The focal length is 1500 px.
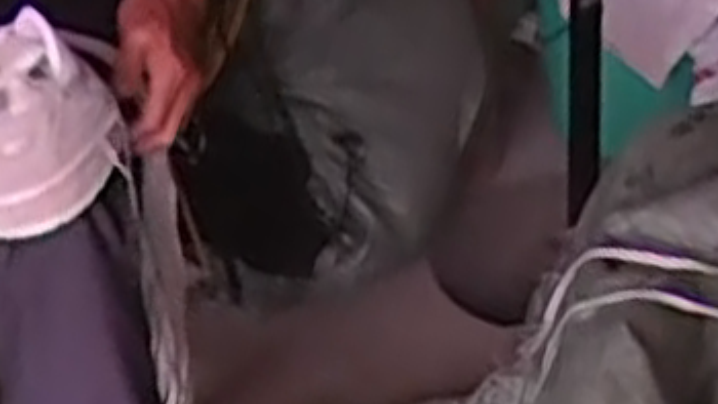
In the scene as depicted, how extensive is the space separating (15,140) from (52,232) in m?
0.096

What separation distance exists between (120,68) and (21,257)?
0.751 ft

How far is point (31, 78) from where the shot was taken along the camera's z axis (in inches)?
41.64

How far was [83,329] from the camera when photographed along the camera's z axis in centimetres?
112.7

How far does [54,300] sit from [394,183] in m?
0.835

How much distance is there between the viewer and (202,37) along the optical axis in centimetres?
136.9

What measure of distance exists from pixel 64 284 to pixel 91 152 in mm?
100

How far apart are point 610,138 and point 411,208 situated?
0.332 metres

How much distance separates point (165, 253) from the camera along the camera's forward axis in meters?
1.434

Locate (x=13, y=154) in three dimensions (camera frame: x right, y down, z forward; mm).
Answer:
(-244, -34, 1070)

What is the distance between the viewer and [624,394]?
115.3 centimetres

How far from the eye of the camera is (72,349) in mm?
1127

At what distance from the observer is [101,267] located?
115.7 centimetres

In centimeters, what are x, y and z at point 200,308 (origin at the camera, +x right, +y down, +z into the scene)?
(-20.0, 13.4, 189.9)

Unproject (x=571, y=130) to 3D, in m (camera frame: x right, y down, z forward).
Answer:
(0.284, -0.096, 1.988)

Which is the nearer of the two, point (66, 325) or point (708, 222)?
point (66, 325)

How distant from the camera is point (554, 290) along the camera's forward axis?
1.314 metres

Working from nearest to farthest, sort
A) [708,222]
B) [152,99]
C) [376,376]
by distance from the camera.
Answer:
1. [152,99]
2. [708,222]
3. [376,376]

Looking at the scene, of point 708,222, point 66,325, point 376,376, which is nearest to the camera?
point 66,325

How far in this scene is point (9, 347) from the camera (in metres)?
1.149

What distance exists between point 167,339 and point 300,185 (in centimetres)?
47.8

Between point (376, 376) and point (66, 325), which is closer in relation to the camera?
point (66, 325)
